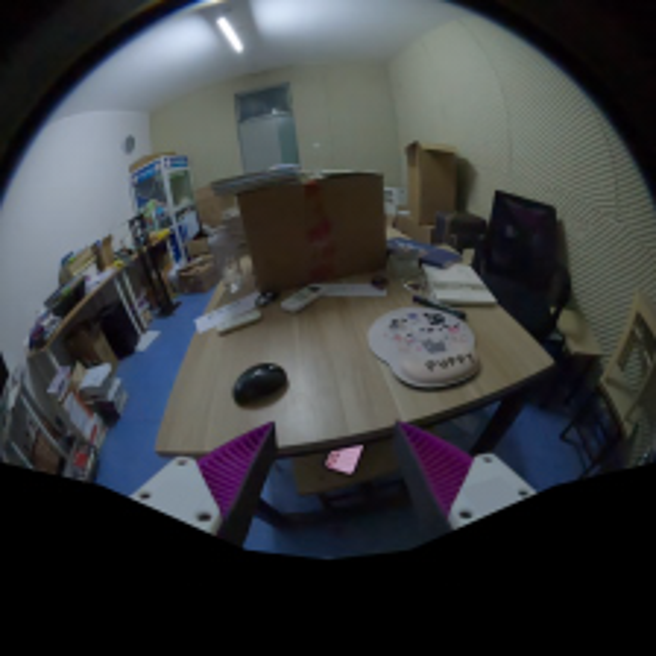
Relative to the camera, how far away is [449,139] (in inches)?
73.16

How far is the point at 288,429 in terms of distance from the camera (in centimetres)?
36.9

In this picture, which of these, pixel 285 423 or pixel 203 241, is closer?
pixel 285 423

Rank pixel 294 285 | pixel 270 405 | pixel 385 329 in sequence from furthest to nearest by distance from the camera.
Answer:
pixel 294 285
pixel 385 329
pixel 270 405

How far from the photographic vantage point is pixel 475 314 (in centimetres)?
55.0

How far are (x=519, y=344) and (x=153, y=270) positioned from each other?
3.088m

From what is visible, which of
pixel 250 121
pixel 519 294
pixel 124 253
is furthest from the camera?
pixel 250 121

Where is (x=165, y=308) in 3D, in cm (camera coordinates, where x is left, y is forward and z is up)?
(178.2, 238.9, 20.1)

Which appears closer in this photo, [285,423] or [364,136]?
[285,423]

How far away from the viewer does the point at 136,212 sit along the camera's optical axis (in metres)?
2.570

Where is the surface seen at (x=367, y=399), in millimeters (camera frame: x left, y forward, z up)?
(-63, 400, -117)

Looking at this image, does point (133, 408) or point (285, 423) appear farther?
point (133, 408)

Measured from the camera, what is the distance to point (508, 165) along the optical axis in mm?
1252

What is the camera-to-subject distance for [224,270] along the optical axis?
2.575 ft

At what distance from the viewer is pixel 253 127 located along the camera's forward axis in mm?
2860

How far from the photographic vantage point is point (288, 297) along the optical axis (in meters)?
0.722

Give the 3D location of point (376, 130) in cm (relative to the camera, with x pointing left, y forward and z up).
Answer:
(-73.9, 302.7, 304.4)

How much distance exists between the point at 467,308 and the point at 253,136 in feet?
13.115

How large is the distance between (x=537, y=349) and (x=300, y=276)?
26.31 inches

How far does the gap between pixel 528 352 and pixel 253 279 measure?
862 millimetres

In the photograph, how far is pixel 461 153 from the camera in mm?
1778

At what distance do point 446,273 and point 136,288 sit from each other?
315.1 centimetres

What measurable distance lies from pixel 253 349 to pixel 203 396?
15.4 centimetres
